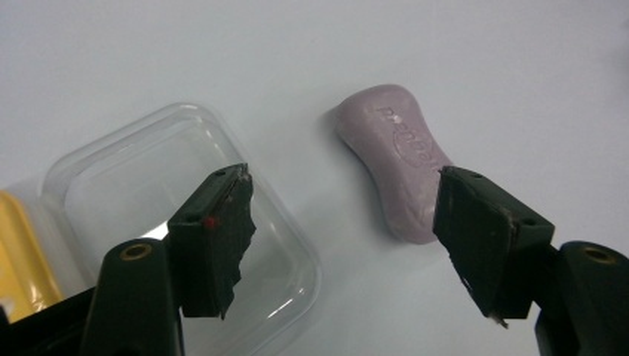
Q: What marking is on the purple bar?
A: It has raised or pressed lettering with an oval outline on its surface.
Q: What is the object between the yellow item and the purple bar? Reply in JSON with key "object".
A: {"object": "clear plastic container"}
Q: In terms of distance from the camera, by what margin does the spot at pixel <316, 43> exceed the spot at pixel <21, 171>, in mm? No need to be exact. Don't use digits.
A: fifty-three millimetres
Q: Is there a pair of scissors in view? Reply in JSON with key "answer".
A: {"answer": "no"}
